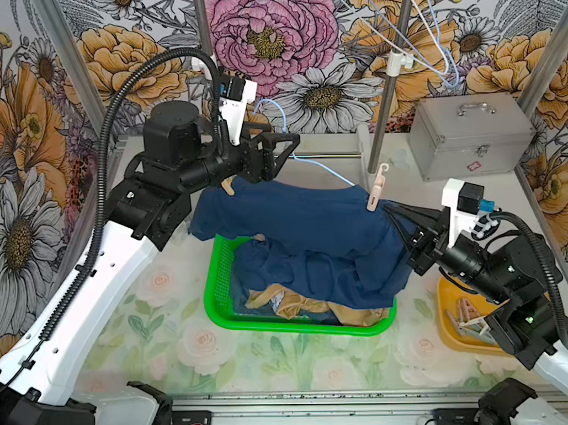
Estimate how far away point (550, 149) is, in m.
1.10
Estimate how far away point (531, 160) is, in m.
1.18
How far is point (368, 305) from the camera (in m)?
0.80
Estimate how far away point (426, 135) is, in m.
1.08
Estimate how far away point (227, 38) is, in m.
1.03
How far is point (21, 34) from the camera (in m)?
0.88
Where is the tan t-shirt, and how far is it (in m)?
(287, 306), 0.804 m
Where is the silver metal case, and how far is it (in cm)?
(479, 143), 104.9 cm
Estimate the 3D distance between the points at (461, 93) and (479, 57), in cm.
11.9
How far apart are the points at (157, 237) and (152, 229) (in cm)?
1.8
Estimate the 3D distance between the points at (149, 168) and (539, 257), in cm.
44.7
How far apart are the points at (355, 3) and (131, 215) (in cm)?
73.3
